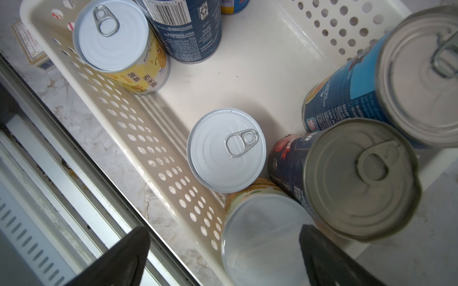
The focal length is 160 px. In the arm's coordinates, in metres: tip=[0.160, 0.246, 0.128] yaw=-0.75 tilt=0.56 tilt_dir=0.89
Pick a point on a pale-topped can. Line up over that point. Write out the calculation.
Pale-topped can: at (263, 237)
Spot straight below the gripper: (228, 216)
Error right in the picture ≈ 0.026 m
Error up in the picture ≈ -0.013 m
Picture right, in the arm's axes = (cos(yaw), sin(yaw)) = (cos(-0.75), sin(-0.75)) = (0.732, -0.682)
Picture up, in the arm's axes = (-sin(yaw), cos(yaw)) = (0.682, 0.732)
Move = error right × picture right + error up × picture up = 0.026 × (0.732, -0.682) + (-0.013) × (0.682, 0.732) = (0.010, -0.027) m
Target = tip + move = (0.160, 0.246) + (0.010, -0.027) = (0.170, 0.219) m
Distance to move = √(0.010² + (-0.027)²) = 0.029 m
Lined up before moving (within 0.02 m)? 0.029 ≥ 0.02, so no
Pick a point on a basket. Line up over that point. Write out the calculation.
Basket: at (149, 138)
Spot straight below the gripper: (228, 216)
Error right in the picture ≈ -0.089 m
Error up in the picture ≈ 0.062 m
Picture right, in the arm's axes = (cos(yaw), sin(yaw)) = (cos(-0.75), sin(-0.75)) = (0.732, -0.682)
Picture up, in the arm's axes = (-sin(yaw), cos(yaw)) = (0.682, 0.732)
Move = error right × picture right + error up × picture up = -0.089 × (0.732, -0.682) + 0.062 × (0.682, 0.732) = (-0.023, 0.106) m
Target = tip + move = (0.160, 0.246) + (-0.023, 0.106) = (0.137, 0.352) m
Distance to move = √((-0.023)² + 0.106²) = 0.108 m
Lined up before moving (within 0.02 m)? 0.108 ≥ 0.02, so no
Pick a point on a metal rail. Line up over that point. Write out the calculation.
Metal rail: at (81, 198)
Spot straight below the gripper: (228, 216)
Error right in the picture ≈ -0.199 m
Error up in the picture ≈ -0.009 m (as if seen from straight overhead; perspective puts the point's pixel above the landing spot)
Picture right, in the arm's axes = (cos(yaw), sin(yaw)) = (cos(-0.75), sin(-0.75)) = (0.732, -0.682)
Picture up, in the arm's axes = (-sin(yaw), cos(yaw)) = (0.682, 0.732)
Move = error right × picture right + error up × picture up = -0.199 × (0.732, -0.682) + (-0.009) × (0.682, 0.732) = (-0.152, 0.129) m
Target = tip + move = (0.160, 0.246) + (-0.152, 0.129) = (0.008, 0.375) m
Distance to move = √((-0.152)² + 0.129²) = 0.199 m
Lined up before moving (within 0.02 m)? 0.199 ≥ 0.02, so no
